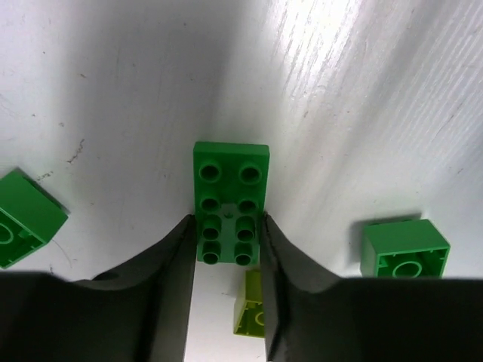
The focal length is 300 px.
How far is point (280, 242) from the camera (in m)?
0.11
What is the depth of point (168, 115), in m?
0.12
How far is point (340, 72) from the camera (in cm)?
10.9
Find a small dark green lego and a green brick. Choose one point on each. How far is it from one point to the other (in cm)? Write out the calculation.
Small dark green lego: at (403, 249), depth ≈ 12.9 cm
Green brick: at (230, 171), depth ≈ 12.4 cm
Offset across the image ≈ 8.3 cm
Depth offset = 12.9 − 12.4 = 0.5 cm
Distance = √(offset across the image² + depth offset²) = √(8.3² + 0.5²) = 8.3 cm
